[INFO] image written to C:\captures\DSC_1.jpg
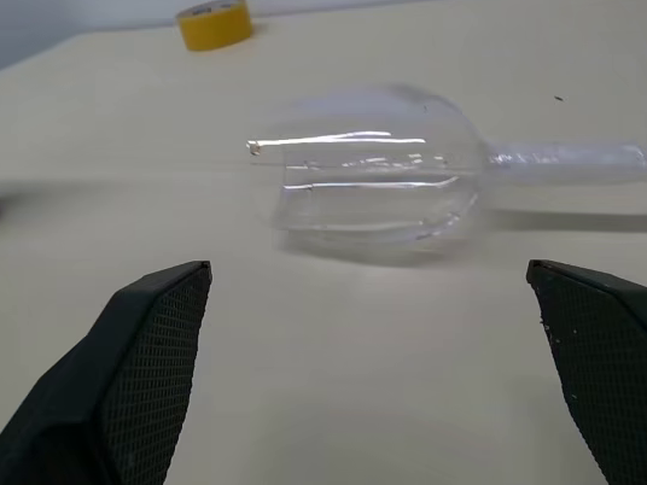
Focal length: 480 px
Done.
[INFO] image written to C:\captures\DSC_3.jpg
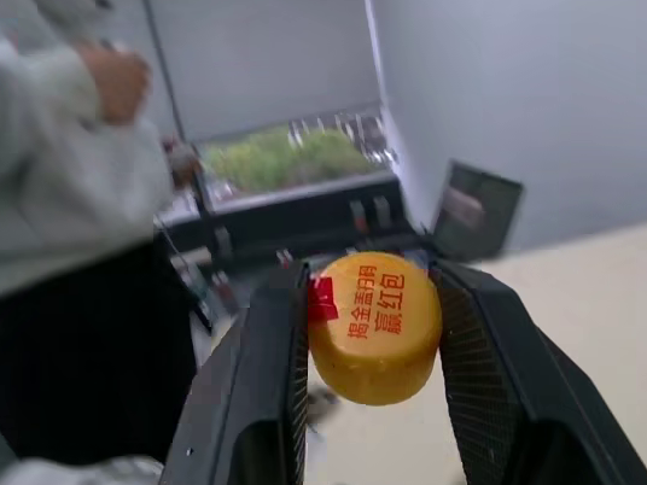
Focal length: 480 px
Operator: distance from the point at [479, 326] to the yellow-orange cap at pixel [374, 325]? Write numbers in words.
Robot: Two centimetres.
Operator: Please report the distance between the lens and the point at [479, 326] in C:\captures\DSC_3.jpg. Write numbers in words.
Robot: Seven centimetres.
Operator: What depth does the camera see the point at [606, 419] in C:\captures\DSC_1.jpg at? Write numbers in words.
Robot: Eight centimetres.
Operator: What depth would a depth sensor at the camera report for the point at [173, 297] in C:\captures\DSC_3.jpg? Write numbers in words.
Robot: Eighty-three centimetres.
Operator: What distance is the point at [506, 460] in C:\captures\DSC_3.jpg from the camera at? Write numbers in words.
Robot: Seven centimetres.
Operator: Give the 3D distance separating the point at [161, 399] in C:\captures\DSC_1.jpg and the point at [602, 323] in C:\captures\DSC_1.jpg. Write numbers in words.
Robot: Seven centimetres.
